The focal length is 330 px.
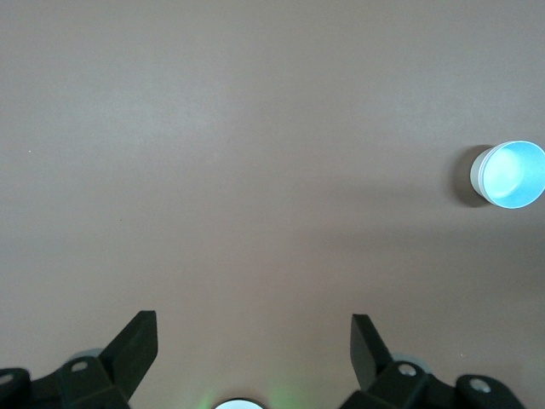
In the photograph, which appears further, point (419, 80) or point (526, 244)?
point (526, 244)

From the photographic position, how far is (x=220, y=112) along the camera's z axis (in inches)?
23.88

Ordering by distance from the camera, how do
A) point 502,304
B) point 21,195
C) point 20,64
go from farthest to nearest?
point 502,304 → point 21,195 → point 20,64

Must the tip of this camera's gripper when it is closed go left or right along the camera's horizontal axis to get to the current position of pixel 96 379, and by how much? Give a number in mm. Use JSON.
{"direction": "left", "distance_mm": 43}

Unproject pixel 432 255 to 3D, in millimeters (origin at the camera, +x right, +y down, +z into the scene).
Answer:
(315, 94, 660)

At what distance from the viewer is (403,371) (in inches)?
4.06

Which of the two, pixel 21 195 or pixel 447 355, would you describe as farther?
pixel 447 355

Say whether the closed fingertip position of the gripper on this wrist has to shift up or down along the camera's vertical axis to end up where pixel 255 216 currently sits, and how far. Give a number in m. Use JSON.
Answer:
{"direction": "up", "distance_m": 0.047}

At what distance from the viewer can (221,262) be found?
65.4 cm

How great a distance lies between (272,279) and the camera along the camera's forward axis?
66.2 centimetres

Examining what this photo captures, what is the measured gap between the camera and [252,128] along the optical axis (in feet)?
2.010

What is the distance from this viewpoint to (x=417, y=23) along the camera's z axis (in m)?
0.588

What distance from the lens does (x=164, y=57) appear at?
0.589 meters

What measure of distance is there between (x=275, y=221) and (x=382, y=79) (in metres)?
0.331

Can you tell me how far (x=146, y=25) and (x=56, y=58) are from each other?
0.564 feet

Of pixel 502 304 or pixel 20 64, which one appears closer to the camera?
pixel 20 64

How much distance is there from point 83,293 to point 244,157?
0.426m

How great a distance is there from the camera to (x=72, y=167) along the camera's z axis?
0.618m

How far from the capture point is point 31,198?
0.625 metres

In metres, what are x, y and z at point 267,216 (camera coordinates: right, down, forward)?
(-0.014, 0.017, 0.640)

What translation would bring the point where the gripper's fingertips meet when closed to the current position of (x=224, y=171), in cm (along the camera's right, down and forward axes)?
(-8.6, -13.1, 46.0)

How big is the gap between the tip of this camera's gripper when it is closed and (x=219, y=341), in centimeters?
56.9

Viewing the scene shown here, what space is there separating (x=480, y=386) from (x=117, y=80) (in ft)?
2.196

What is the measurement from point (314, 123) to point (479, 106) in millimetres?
311

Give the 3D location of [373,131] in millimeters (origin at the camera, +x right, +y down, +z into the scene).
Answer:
(184, -144, 618)

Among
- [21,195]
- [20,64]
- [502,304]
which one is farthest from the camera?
[502,304]

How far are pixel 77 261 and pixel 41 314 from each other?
0.466 ft
